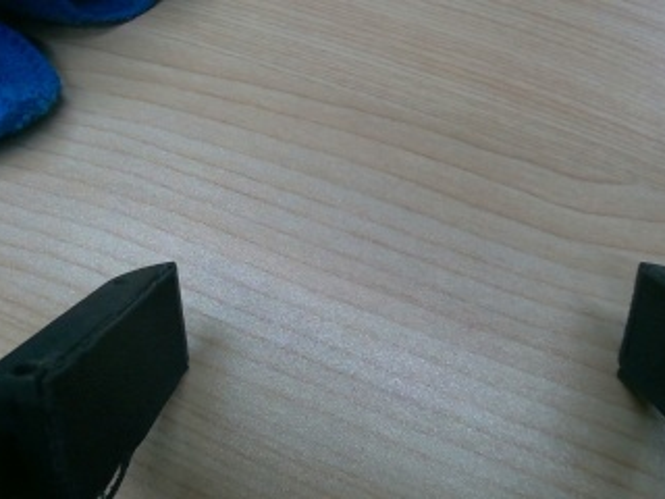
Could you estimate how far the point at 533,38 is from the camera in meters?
0.138

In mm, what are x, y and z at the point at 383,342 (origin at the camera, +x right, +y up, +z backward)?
(11, -20, -98)

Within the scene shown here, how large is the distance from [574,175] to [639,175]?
1.7 centimetres

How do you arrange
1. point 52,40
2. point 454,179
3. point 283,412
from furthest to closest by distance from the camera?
point 52,40
point 454,179
point 283,412

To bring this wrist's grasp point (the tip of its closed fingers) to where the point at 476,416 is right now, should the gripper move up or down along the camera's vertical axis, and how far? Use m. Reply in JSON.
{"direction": "down", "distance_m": 0.028}

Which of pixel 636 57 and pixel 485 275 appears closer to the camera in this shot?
pixel 485 275

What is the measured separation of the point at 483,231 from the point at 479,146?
0.026 meters

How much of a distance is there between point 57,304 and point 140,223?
2.6 centimetres

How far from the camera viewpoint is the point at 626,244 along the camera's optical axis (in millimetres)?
105

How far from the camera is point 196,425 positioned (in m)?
0.093

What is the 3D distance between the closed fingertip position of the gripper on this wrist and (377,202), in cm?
1.9

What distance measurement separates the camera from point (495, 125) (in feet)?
0.403

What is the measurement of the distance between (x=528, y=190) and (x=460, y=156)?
0.020 metres

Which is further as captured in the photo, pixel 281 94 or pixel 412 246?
pixel 281 94

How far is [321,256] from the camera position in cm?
10.8

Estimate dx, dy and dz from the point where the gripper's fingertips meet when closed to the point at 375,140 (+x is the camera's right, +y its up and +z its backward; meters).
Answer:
(-0.005, 0.036, -0.011)

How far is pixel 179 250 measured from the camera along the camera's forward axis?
11.2 centimetres

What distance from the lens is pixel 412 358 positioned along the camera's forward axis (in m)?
0.096

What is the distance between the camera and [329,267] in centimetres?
10.7

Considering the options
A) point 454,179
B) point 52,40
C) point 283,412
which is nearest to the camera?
point 283,412

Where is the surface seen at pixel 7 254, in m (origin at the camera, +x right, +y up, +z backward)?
(-0.078, -0.001, -0.114)

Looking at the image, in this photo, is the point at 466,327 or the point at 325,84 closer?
the point at 466,327

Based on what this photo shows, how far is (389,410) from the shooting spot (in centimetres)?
9.2

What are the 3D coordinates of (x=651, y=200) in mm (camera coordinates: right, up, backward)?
(81, 12, -109)

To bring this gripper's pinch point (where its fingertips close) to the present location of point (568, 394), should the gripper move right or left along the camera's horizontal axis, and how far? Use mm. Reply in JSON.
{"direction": "right", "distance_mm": 33}

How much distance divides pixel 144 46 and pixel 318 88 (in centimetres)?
5.8

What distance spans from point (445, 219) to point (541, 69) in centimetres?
6.2
